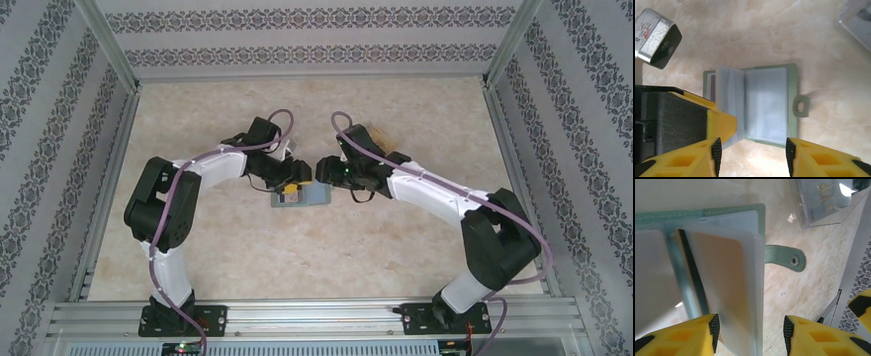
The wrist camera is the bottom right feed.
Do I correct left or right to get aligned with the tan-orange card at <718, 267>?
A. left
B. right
A

